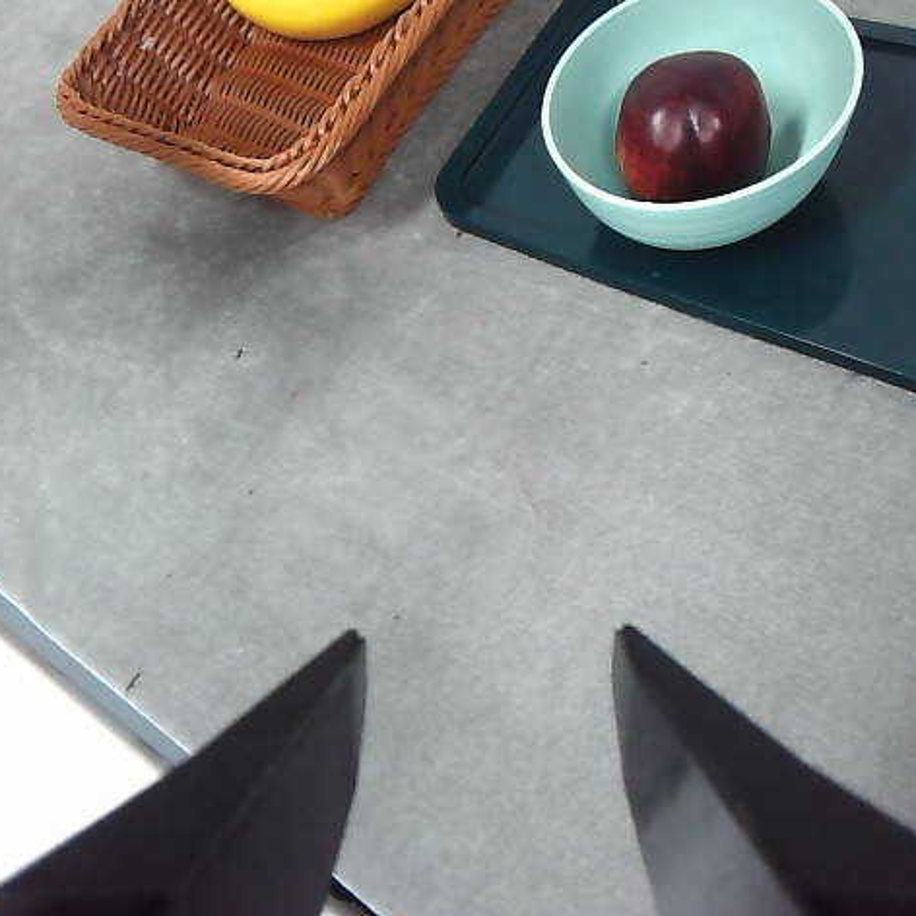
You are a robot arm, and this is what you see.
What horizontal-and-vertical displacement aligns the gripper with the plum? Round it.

Right: 0.08 m and up: 0.07 m.

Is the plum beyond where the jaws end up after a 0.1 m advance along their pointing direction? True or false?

True.

